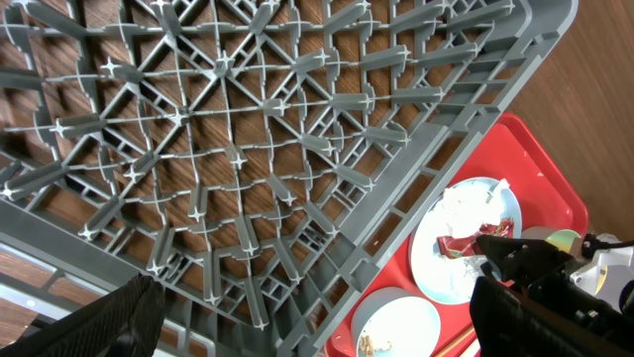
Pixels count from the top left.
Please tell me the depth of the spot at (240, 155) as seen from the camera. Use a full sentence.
The distance from the camera to the spot at (240, 155) is 31.7 cm.
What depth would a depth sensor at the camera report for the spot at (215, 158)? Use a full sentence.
From the viewpoint of this photo, the spot at (215, 158) is 32.8 cm away.
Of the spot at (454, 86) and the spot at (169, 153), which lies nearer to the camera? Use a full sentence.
Between the spot at (454, 86) and the spot at (169, 153), the one that comes first in depth is the spot at (169, 153).
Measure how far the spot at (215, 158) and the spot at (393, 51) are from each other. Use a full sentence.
The actual distance between the spot at (215, 158) and the spot at (393, 51) is close to 20.0 cm.
